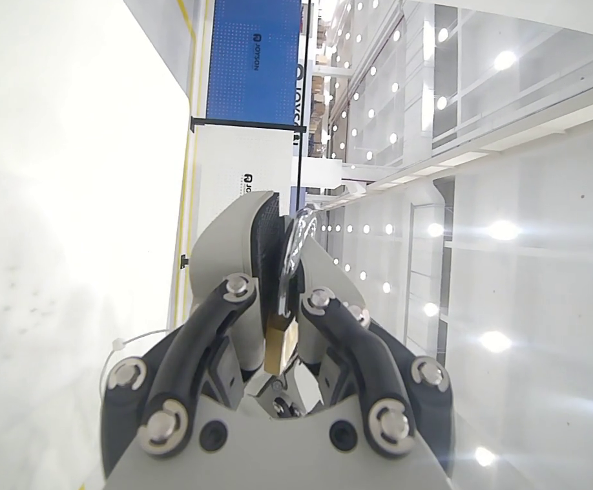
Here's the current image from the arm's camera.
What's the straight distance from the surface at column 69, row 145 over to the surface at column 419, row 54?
I get 8.202 m.
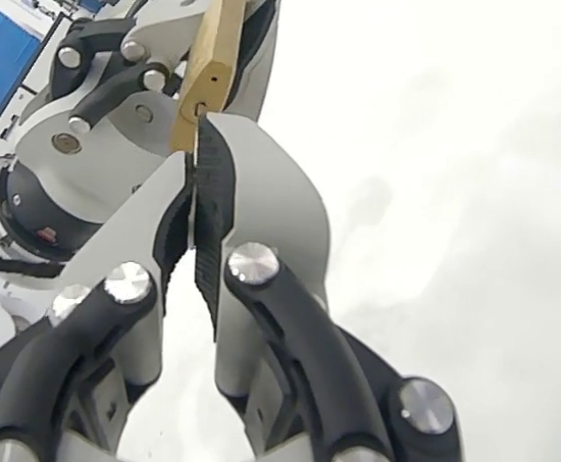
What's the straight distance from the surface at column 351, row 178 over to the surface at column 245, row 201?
I get 0.303 m.
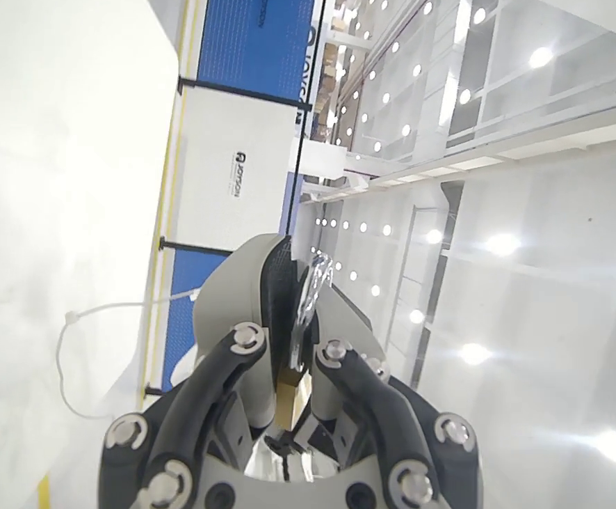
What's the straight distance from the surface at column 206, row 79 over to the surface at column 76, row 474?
I get 3.261 m.
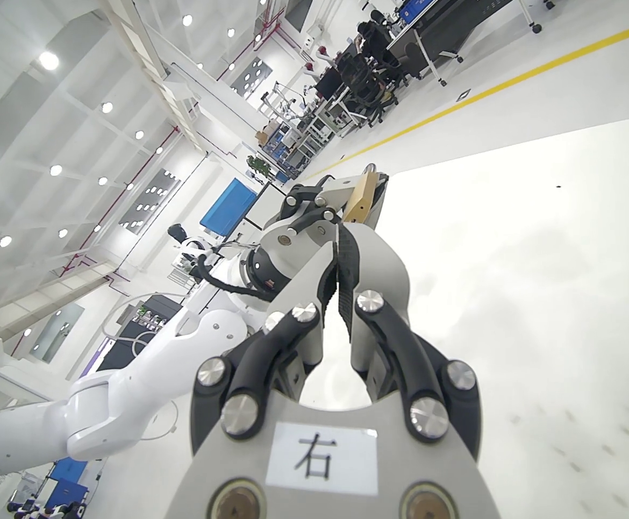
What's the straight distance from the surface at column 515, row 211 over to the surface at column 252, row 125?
I get 6.795 m.
